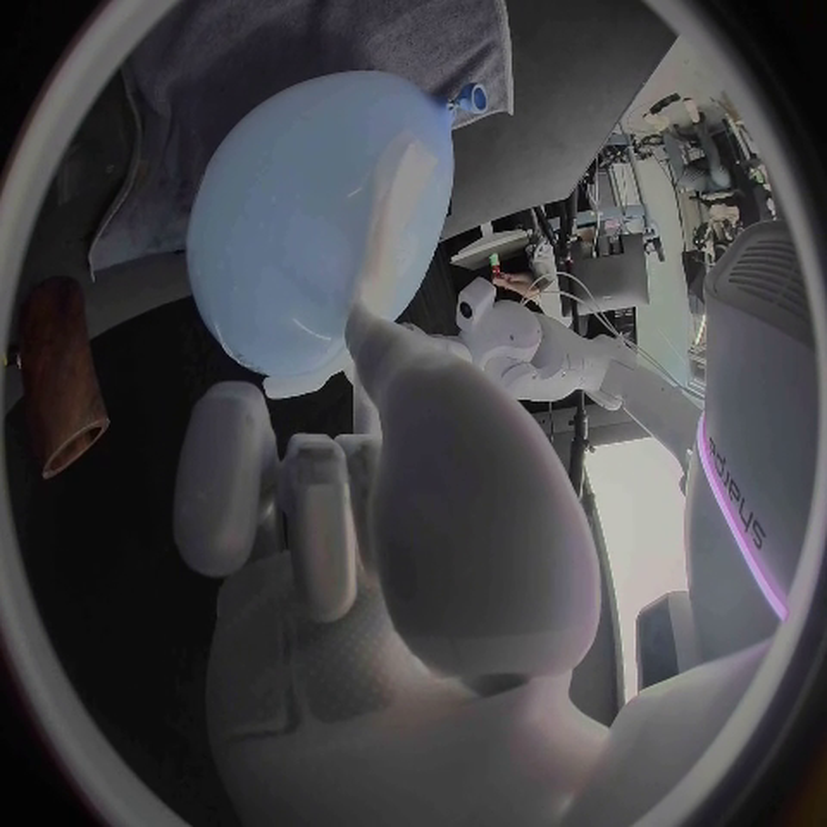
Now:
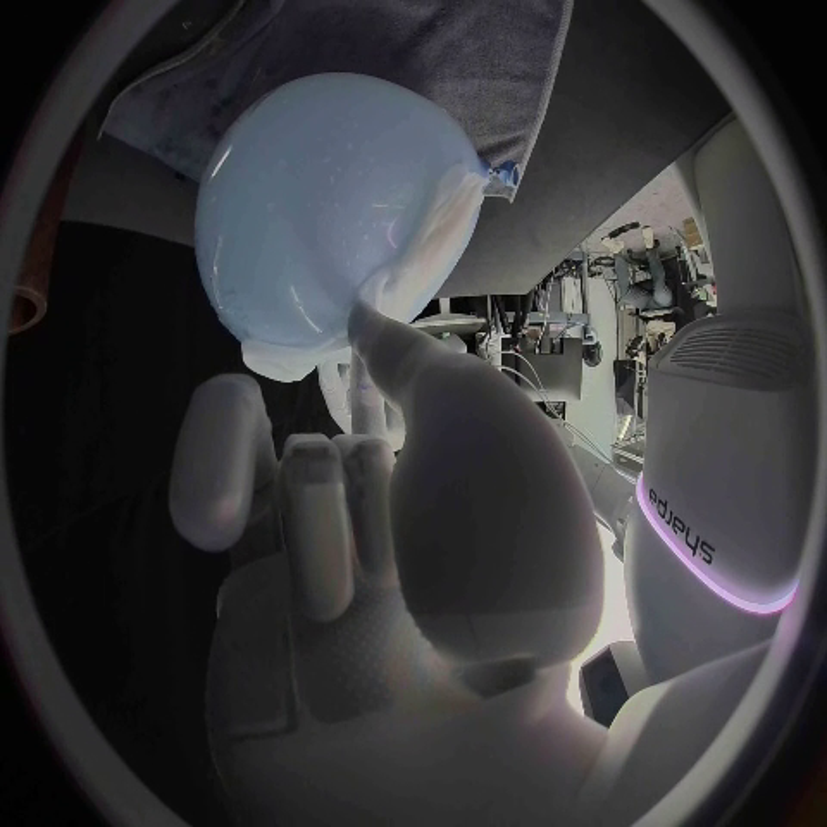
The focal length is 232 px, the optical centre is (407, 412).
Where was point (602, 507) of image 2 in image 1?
[669, 438]
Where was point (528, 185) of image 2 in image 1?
[524, 89]
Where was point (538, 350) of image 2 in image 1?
[595, 253]
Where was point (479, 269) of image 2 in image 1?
[505, 187]
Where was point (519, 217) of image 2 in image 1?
[528, 125]
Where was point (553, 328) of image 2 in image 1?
[609, 225]
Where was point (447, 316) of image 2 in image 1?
[491, 237]
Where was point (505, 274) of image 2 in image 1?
[536, 186]
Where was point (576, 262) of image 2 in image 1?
[620, 147]
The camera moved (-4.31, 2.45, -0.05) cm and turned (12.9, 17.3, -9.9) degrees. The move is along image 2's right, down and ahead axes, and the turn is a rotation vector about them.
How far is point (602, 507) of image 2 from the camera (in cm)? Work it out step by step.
Same point in image 1: (669, 438)
Lens distortion: too large to triangulate
Estimated depth ≈ 36.9 cm
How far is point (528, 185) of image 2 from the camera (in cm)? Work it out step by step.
Same point in image 1: (524, 89)
Lens distortion: too large to triangulate
Estimated depth ≈ 20.9 cm
